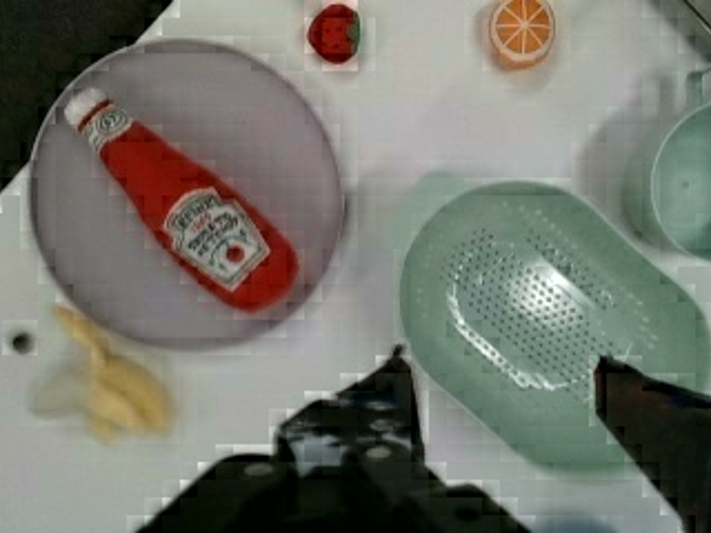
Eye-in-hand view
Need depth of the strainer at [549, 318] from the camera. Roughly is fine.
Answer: 0.55 m.
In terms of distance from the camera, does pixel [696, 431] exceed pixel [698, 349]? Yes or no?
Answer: No.
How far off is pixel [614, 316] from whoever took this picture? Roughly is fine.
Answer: 0.54 m.
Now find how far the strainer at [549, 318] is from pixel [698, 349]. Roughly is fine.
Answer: 0.11 m.
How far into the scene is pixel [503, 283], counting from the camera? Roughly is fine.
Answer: 0.55 m.
